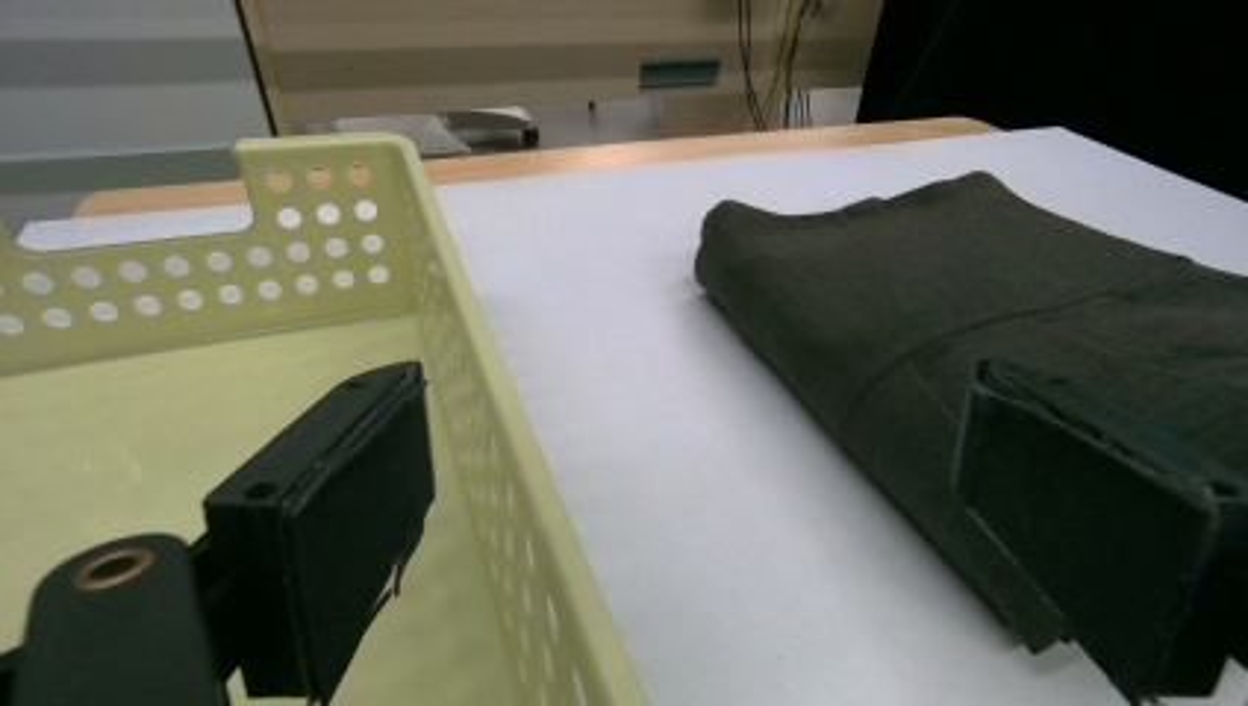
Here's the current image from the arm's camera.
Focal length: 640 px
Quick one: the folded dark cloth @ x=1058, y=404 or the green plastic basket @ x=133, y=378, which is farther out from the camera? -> The green plastic basket.
